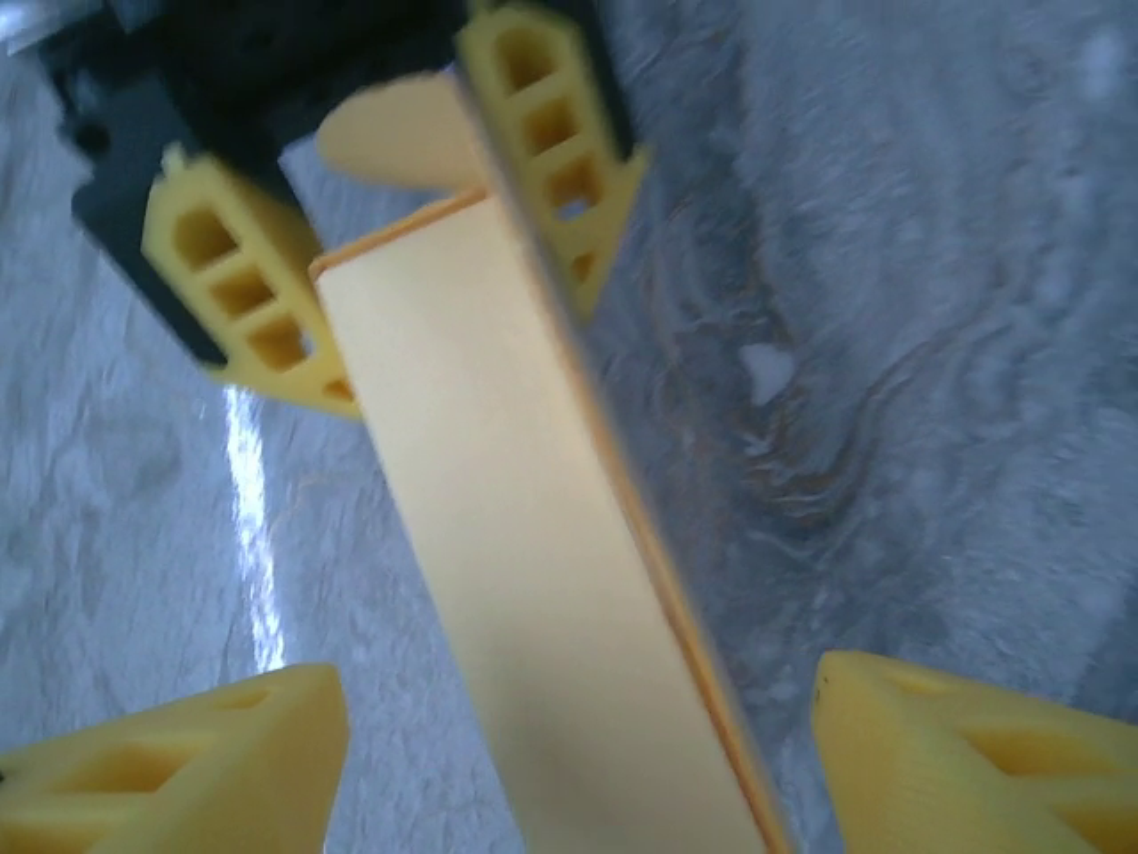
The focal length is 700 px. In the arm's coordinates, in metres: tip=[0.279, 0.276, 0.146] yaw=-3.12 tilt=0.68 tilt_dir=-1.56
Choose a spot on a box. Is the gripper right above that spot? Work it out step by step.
Box: pixel (516, 568)
Spot straight below the gripper: (577, 674)
Offset right in the image ≈ -0.011 m
Offset up in the image ≈ 0.017 m
Image right, in the arm's axes = (cos(yaw), sin(yaw)) = (cos(-3.12), sin(-3.12)) = (-1.000, -0.022)
Image up, in the arm's axes = (-sin(yaw), cos(yaw)) = (0.022, -1.000)
Move = offset right × image right + offset up × image up = -0.011 × (-1.000, -0.022) + 0.017 × (0.022, -1.000) = (0.011, -0.017) m
Goal = tip + move = (0.279, 0.276) + (0.011, -0.017) = (0.290, 0.259) m
Length of the move = √(0.011² + (-0.017)²) = 0.02025 m
Lined up (within 0.02 m)? 0.02025 ≥ 0.02, so no
